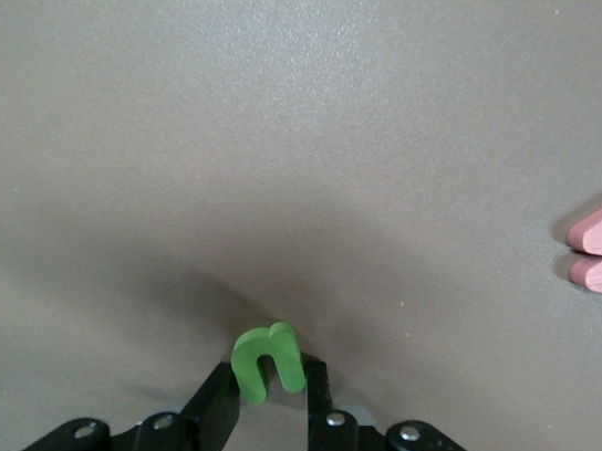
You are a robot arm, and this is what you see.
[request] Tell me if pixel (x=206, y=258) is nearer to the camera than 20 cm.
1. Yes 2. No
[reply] 1. Yes
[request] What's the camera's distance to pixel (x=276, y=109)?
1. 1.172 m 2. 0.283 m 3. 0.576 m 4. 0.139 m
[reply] 4. 0.139 m
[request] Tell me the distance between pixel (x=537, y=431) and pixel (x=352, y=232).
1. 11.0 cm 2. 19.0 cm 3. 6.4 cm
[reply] 1. 11.0 cm
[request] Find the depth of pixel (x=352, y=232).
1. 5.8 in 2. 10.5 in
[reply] 1. 5.8 in
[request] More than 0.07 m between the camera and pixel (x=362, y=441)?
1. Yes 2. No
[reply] 1. Yes
